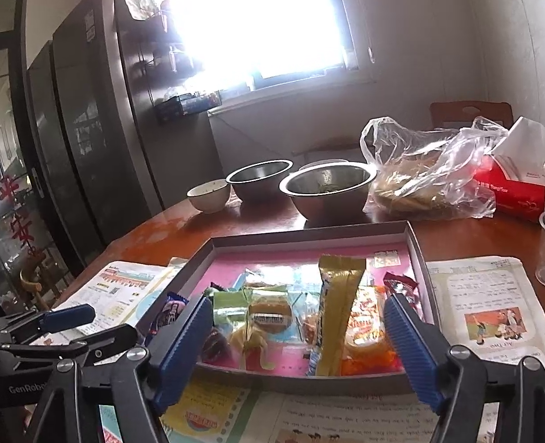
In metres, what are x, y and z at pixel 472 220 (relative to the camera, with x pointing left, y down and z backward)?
(-0.320, -0.003, -0.355)

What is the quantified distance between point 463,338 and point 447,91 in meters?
1.349

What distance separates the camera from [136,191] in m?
1.017

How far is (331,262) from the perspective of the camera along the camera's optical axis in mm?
220

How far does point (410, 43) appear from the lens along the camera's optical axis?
1.005 meters

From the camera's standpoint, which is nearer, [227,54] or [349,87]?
[349,87]

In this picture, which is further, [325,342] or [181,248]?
[181,248]

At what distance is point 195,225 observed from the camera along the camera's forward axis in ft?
2.035

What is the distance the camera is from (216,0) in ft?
3.841

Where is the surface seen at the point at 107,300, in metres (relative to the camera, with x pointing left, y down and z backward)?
(0.296, 0.136, -0.407)

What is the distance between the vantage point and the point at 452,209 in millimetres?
365

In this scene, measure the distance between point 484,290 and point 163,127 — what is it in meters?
1.242

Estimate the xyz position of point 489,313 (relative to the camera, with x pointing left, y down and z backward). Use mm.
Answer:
(-216, 94, -200)

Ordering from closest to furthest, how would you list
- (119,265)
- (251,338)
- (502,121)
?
(251,338) < (119,265) < (502,121)

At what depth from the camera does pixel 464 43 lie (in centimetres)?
90.5

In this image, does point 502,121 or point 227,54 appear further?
point 227,54

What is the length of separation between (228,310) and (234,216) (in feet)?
1.173

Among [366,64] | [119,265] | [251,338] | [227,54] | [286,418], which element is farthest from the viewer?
[227,54]

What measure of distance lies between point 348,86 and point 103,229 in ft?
4.710

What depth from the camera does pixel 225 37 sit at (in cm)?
130.1

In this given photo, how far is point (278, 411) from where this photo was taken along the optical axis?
0.188 meters

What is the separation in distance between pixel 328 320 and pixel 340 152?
1264mm

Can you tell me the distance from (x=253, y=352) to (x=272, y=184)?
1.449ft
